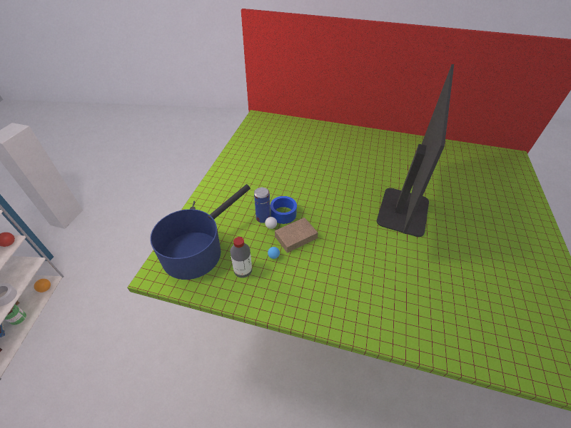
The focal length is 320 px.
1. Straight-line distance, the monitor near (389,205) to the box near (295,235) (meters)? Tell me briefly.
Around 0.400 m, point to point.
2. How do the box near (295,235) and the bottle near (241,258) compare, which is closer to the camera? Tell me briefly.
Closer: the bottle
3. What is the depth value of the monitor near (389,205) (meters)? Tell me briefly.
That's 1.230 m.
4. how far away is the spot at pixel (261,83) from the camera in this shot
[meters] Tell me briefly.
I'd say 1.615 m.
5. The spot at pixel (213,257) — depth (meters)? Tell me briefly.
That's 1.007 m.
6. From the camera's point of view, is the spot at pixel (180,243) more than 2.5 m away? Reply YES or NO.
NO.
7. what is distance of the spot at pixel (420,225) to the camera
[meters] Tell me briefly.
Roughly 1.161 m from the viewpoint.
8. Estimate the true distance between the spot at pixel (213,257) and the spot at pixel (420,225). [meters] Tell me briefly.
approx 0.738 m
